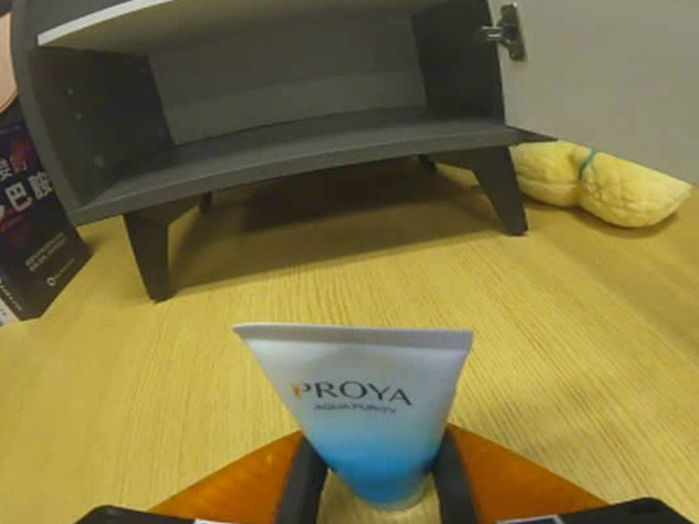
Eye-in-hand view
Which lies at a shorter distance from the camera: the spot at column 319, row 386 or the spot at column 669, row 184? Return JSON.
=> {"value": "spot at column 319, row 386"}
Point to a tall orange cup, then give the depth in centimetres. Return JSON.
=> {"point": null, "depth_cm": null}
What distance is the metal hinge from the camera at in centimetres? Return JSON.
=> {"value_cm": 28.8}
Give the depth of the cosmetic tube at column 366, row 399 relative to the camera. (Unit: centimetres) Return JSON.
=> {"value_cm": 9.8}
